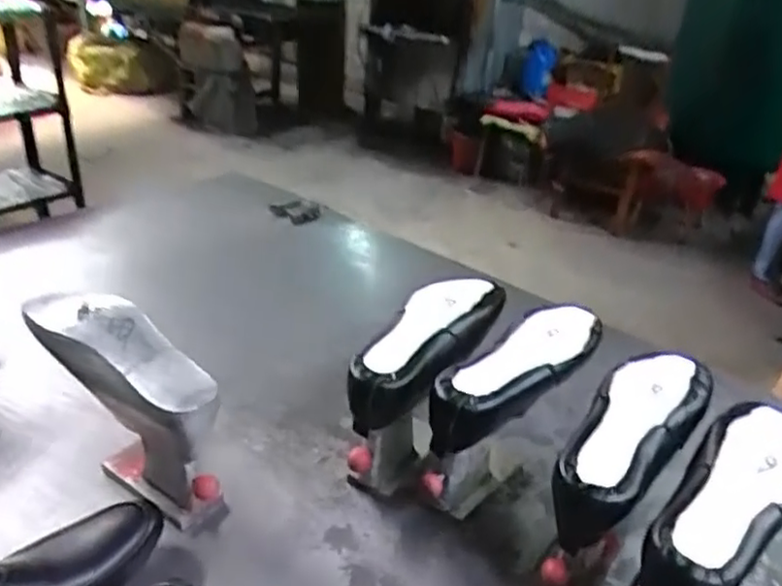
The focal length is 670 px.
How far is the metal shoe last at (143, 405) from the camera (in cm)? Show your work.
Edge pixels: (77, 292), (200, 525)
True size ≈ 29.1 cm
Size in the image = √((200 - 77)² + (525 - 292)²) = 263 px
Depth = focal length · true size / size in the image = 670 · 29.1 / 263 = 74.1 cm
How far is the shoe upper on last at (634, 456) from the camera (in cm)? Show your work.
Edge pixels: (691, 357), (563, 549)
True size ≈ 24.0 cm
Size in the image = √((691 - 563)² + (549 - 357)²) = 231 px
Depth = focal length · true size / size in the image = 670 · 24.0 / 231 = 69.6 cm
